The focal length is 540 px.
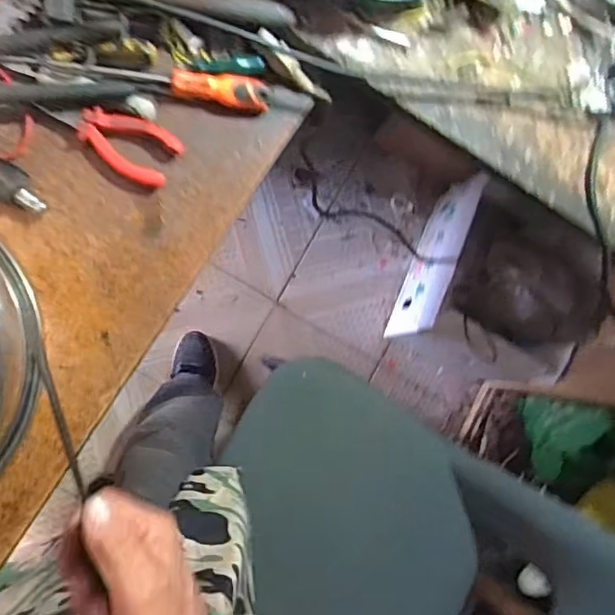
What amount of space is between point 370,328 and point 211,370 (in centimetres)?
41.9

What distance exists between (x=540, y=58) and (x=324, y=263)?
853 millimetres

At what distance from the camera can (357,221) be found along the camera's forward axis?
1435 millimetres

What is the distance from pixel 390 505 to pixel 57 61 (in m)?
0.98

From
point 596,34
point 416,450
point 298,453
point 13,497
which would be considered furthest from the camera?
point 298,453

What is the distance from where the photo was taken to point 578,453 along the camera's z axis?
1.19m

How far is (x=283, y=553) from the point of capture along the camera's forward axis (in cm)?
128.2

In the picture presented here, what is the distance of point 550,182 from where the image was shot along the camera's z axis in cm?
55.3

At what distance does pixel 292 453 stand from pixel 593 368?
0.68 m

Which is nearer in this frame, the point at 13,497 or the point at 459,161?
the point at 13,497

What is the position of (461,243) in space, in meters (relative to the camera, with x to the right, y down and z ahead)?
(0.333, -0.139, 1.170)

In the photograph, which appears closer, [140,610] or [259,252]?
[140,610]

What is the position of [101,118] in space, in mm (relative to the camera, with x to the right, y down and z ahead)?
(-184, -169, 478)

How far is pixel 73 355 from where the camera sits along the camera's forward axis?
470mm

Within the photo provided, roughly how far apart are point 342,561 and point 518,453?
0.51m

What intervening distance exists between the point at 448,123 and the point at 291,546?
1060mm

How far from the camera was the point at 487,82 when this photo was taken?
21.78 inches

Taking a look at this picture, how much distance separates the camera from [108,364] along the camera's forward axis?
0.48 metres

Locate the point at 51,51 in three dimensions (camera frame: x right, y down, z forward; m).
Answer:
(-0.224, -0.224, 0.468)

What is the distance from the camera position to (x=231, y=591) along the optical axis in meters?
0.51

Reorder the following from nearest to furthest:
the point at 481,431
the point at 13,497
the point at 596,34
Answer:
the point at 13,497, the point at 596,34, the point at 481,431

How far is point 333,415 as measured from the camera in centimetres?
120.1

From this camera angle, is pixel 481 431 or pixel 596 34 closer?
pixel 596 34
